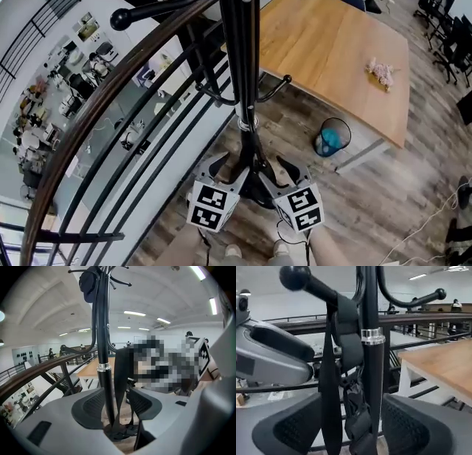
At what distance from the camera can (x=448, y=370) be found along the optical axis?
47.5 centimetres

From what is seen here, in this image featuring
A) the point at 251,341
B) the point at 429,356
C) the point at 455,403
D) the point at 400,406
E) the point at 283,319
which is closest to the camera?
the point at 400,406

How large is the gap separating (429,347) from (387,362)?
1.021 feet

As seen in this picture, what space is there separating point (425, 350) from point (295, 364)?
800 mm

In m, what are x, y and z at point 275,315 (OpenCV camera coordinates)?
(-3.783, -2.035, 4.950)

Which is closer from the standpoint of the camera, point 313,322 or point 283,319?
point 313,322

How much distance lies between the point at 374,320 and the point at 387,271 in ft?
20.151

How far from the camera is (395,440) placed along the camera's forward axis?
80 mm

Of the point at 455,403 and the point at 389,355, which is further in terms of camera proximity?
the point at 455,403

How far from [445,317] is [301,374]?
125.6cm

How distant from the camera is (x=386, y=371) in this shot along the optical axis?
0.868 metres

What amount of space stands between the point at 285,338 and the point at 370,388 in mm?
150

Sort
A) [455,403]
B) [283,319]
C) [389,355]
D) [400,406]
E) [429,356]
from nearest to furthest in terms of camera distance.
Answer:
1. [400,406]
2. [429,356]
3. [389,355]
4. [455,403]
5. [283,319]

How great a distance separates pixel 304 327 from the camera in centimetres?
64.2

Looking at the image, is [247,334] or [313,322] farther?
[313,322]

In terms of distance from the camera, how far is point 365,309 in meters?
0.159

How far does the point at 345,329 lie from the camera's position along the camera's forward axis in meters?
0.127

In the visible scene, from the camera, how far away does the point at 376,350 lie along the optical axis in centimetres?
18.1

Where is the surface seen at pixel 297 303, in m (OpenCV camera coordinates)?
(-2.694, -2.618, 4.983)

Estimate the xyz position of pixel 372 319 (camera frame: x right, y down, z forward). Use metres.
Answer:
(0.027, -0.059, 0.167)

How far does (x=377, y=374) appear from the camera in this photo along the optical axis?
197mm

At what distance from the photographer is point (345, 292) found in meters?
5.290

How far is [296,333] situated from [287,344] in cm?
57.9
